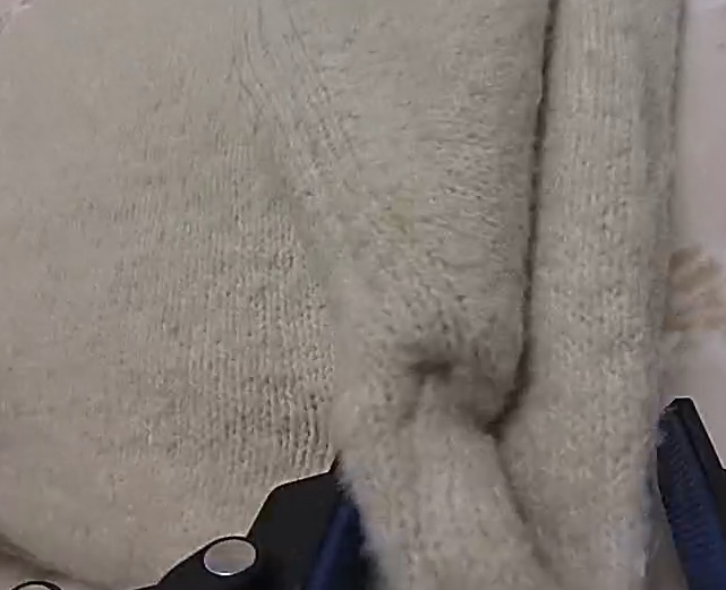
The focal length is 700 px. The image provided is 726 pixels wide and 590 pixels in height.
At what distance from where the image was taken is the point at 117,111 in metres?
0.182

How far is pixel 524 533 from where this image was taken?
91mm

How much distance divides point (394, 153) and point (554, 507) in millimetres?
64

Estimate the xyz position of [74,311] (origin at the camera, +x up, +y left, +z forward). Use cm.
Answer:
(-0.5, 7.1, 16.1)

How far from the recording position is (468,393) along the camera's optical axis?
10.0 cm

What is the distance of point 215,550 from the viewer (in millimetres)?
85

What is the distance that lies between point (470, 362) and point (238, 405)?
5.6 centimetres

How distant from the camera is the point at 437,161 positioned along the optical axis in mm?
115

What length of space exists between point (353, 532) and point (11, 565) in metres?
0.188

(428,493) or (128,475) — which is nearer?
(428,493)

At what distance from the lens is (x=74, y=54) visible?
0.690 feet

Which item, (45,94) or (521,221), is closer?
(521,221)

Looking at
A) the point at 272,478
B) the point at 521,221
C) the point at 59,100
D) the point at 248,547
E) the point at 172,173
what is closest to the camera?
the point at 248,547

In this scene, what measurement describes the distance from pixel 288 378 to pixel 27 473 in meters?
0.084

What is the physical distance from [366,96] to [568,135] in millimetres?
40

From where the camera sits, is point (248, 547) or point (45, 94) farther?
point (45, 94)

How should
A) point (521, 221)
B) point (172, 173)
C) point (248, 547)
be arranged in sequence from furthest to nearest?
point (172, 173) → point (521, 221) → point (248, 547)

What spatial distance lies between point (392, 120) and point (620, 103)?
0.136 ft

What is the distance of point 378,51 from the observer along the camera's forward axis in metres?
0.136

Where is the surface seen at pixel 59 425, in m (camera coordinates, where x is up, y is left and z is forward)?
(-0.031, 0.074, 0.156)

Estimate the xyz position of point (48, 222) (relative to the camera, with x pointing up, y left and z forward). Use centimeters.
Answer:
(1.8, 8.6, 17.6)

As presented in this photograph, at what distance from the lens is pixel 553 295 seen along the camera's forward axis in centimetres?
10.5

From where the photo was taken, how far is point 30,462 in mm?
160
